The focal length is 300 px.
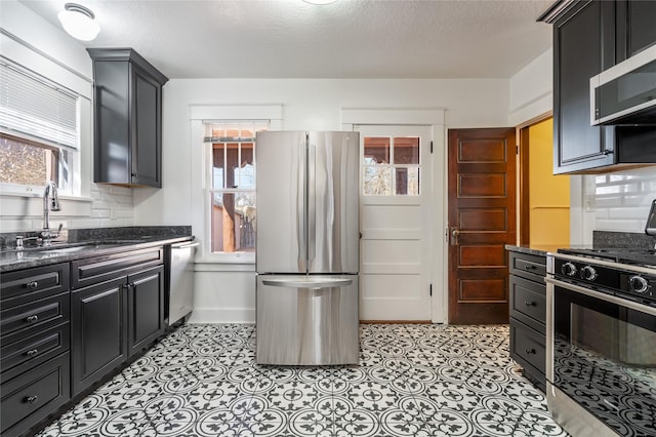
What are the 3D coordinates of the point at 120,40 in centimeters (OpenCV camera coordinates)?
(-170, -145, 249)

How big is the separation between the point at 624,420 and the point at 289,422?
1.56 meters

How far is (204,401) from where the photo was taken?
1.87m

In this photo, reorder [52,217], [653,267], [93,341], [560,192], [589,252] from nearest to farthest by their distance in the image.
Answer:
[653,267] → [589,252] → [93,341] → [52,217] → [560,192]

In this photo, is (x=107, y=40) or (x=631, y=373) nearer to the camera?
(x=631, y=373)

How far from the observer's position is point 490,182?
3102 millimetres

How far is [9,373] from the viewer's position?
1.39 m

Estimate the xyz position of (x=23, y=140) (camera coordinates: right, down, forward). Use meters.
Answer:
(-2.14, -0.55, 2.14)

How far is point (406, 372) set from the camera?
2.21 m

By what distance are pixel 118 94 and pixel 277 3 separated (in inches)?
66.6

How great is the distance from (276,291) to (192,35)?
2112mm

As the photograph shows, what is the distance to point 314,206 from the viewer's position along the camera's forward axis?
2.23 m

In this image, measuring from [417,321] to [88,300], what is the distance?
2812mm

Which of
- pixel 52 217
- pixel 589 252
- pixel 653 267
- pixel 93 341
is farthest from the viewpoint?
pixel 52 217

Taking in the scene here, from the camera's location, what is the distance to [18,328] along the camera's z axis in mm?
1440

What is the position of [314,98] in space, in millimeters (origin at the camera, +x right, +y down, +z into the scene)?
(-145, -1254, 3201)

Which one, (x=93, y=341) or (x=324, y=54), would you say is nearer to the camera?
(x=93, y=341)

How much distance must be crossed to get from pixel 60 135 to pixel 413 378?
10.7 feet

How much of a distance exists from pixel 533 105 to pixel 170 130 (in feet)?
11.8

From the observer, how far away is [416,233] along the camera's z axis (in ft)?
10.5

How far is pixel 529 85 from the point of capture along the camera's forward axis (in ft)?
9.45

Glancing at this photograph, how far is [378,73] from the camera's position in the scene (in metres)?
3.06

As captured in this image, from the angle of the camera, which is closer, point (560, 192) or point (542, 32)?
point (542, 32)
